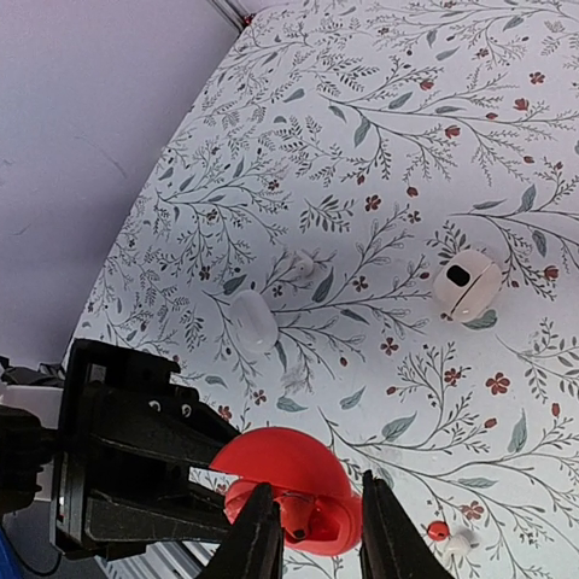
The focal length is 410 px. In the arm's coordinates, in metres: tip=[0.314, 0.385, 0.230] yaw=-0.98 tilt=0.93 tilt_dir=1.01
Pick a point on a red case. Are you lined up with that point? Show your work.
Red case: pixel (288, 483)
Spot straight below the gripper: (347, 490)
Offset right in the image ~ -0.014 m
Offset up in the image ~ 0.002 m
Image right, in the arm's axes = (cos(yaw), sin(yaw)) = (cos(-0.98), sin(-0.98)) = (0.557, -0.830)
Image up, in the arm's axes = (-sin(yaw), cos(yaw)) = (0.830, 0.557)
Move = offset right * image right + offset up * image up = -0.014 * (0.557, -0.830) + 0.002 * (0.830, 0.557) = (-0.006, 0.013) m
Target = tip + move = (0.314, 0.385) + (-0.006, 0.013) = (0.308, 0.398) m
Length of the move = sqrt((-0.006)**2 + 0.013**2) = 0.014 m
Lined up (within 0.02 m)? 0.014 < 0.02, so yes
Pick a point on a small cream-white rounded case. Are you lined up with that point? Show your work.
Small cream-white rounded case: pixel (466, 285)
Spot straight below the gripper: (347, 490)
Offset right in the image ~ 0.019 m
Offset up in the image ~ 0.120 m
Image right, in the arm's axes = (cos(yaw), sin(yaw)) = (cos(-0.98), sin(-0.98)) = (0.557, -0.830)
Image up, in the arm's axes = (-sin(yaw), cos(yaw)) = (0.830, 0.557)
Move = offset right * image right + offset up * image up = 0.019 * (0.557, -0.830) + 0.120 * (0.830, 0.557) = (0.110, 0.051) m
Target = tip + move = (0.314, 0.385) + (0.110, 0.051) = (0.424, 0.436) m
Length of the move = sqrt(0.110**2 + 0.051**2) = 0.121 m
Lined up (within 0.02 m)? 0.121 >= 0.02, so no
